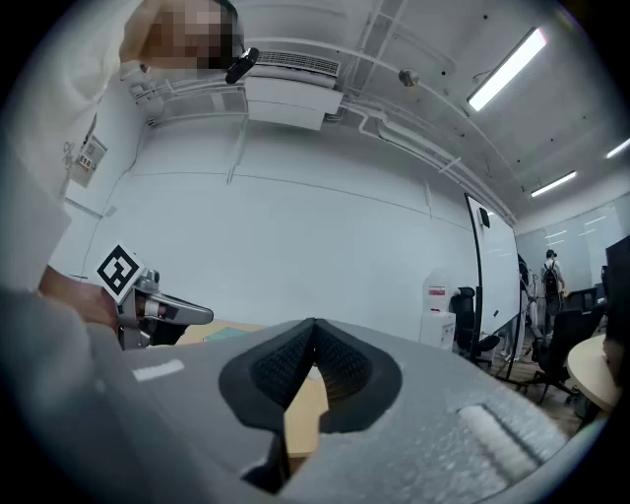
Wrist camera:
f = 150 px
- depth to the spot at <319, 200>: 141 cm
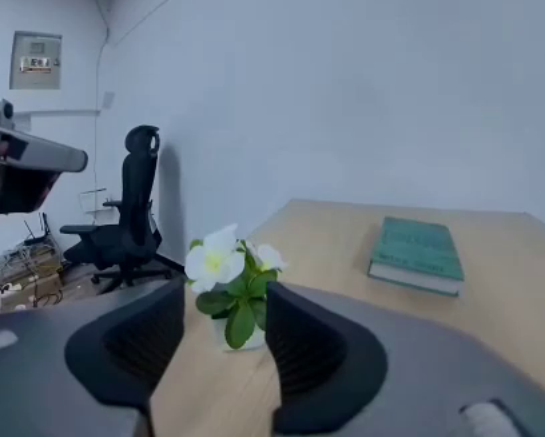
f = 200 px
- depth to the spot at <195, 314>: 27 cm
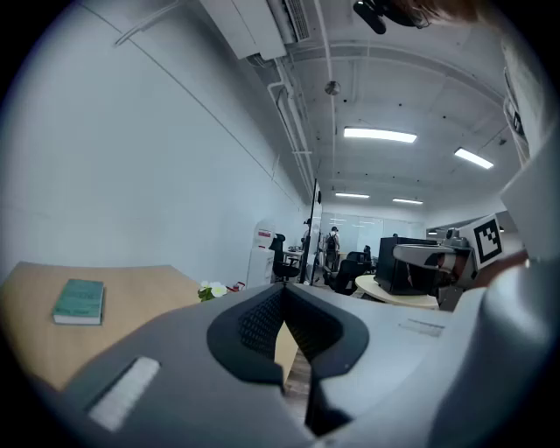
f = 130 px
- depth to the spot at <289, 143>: 283 cm
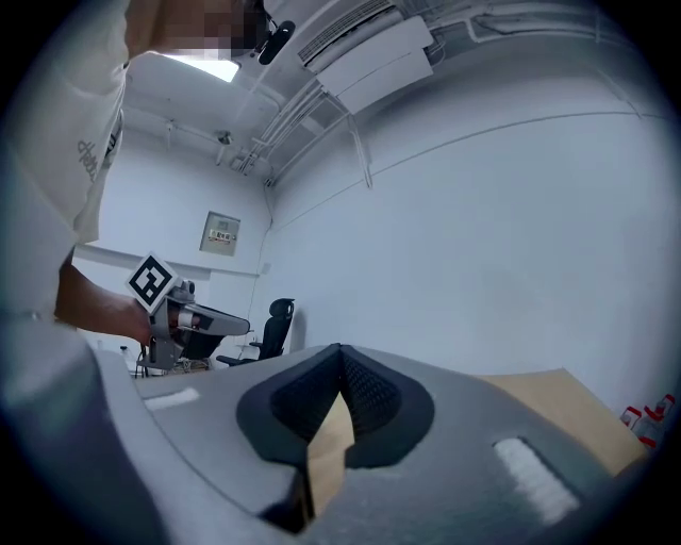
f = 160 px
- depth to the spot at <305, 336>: 137 cm
